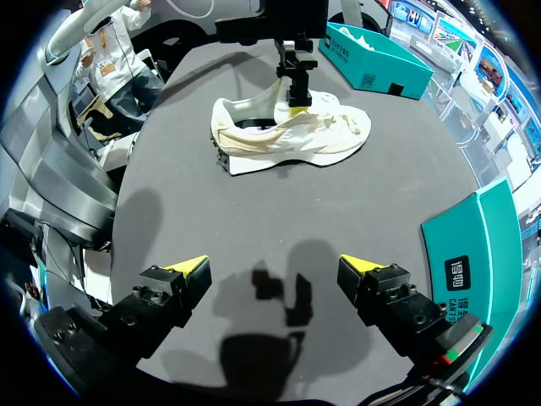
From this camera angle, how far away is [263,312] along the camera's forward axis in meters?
0.21

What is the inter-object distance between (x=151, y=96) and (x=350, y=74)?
121.6 centimetres

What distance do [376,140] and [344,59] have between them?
1.017ft

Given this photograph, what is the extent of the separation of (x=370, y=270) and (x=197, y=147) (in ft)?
1.17

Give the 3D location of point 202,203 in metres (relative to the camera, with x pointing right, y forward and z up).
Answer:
(-0.120, 0.282, -0.015)

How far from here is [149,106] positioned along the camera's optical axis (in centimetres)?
96.4

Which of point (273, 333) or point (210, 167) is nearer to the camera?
point (273, 333)

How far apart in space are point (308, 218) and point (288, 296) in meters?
0.12

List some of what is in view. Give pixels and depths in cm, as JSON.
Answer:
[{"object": "shoe", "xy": [325, 139], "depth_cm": 26.8}]

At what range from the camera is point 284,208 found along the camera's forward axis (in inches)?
10.81

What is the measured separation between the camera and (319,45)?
0.54m

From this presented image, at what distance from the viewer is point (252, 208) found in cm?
27.6

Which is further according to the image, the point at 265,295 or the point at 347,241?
the point at 347,241

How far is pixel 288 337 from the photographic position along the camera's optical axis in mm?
192

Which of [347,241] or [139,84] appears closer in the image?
[347,241]

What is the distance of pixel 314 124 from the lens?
0.25 m

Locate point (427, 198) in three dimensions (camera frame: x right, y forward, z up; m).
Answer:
(0.314, 0.269, -0.008)

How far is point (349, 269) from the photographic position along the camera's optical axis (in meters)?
0.09
